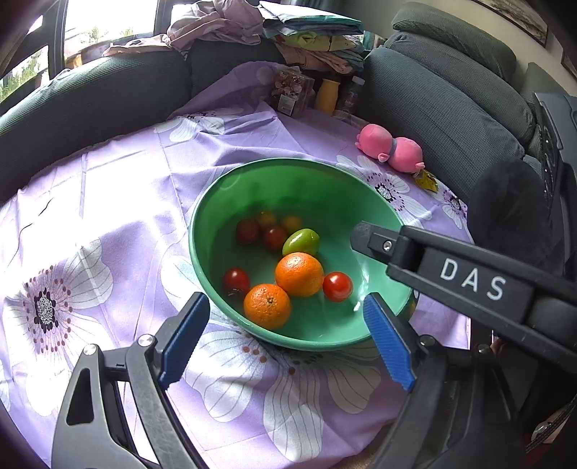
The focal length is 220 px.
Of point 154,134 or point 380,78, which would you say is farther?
point 380,78

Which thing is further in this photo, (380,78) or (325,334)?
(380,78)

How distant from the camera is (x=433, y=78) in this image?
47.6 cm

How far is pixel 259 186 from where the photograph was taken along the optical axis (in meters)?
0.249

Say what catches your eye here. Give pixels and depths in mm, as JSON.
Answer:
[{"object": "tablecloth", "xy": [108, 202], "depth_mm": 238}, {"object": "small tomatoes", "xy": [337, 286], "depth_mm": 209}, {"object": "pink plush toy", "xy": [390, 152], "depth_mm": 460}, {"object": "green bowl", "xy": [224, 188], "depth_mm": 208}, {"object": "green fruit", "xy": [301, 242], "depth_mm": 225}]

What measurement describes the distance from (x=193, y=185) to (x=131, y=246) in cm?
12.4

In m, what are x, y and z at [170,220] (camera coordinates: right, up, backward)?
(-0.143, 0.020, -0.240)

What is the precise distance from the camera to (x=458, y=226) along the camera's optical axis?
42.2 cm

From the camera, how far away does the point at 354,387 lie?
16.5 centimetres

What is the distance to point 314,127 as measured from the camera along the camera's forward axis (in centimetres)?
50.4

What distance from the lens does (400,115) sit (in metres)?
0.535

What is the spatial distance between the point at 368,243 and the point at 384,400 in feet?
0.585

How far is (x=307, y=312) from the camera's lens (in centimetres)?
21.2

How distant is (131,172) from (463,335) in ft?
1.945

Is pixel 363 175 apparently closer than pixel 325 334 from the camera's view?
No

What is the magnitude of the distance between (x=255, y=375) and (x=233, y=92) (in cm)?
57.9

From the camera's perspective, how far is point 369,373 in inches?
6.95

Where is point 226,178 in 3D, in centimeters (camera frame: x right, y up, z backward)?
(-6.2, 5.7, -20.6)
